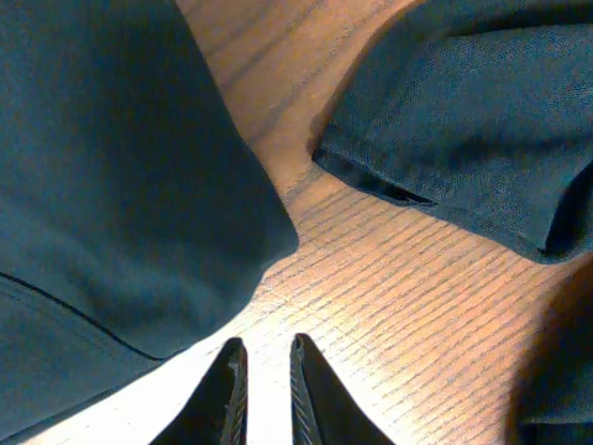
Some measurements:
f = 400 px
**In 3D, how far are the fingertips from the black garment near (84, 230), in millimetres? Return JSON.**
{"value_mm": 84}

